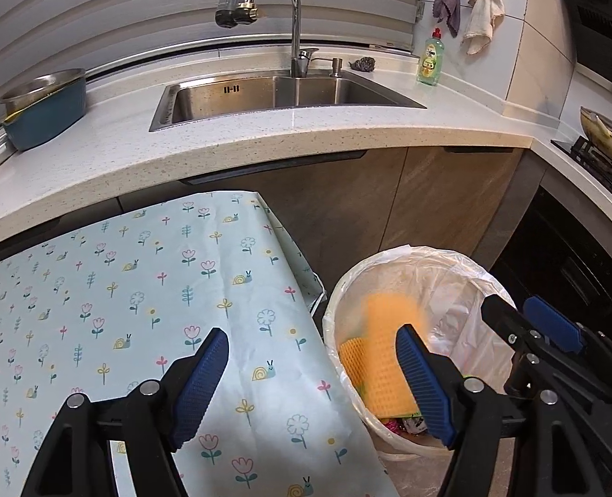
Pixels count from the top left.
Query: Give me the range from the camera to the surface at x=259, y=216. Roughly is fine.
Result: ~34 cm.
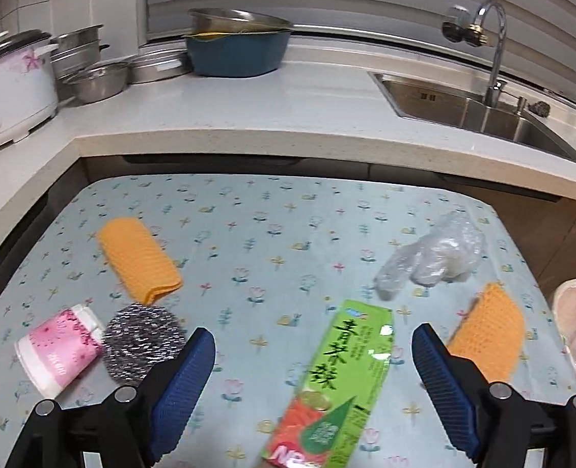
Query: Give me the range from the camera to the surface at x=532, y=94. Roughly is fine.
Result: ~78 cm.
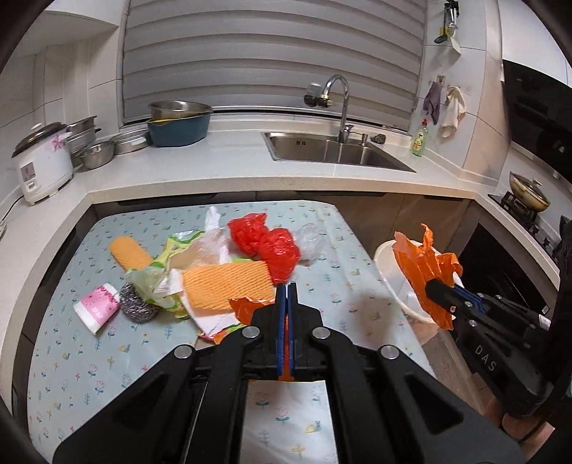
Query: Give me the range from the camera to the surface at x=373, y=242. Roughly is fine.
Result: ~80 cm.
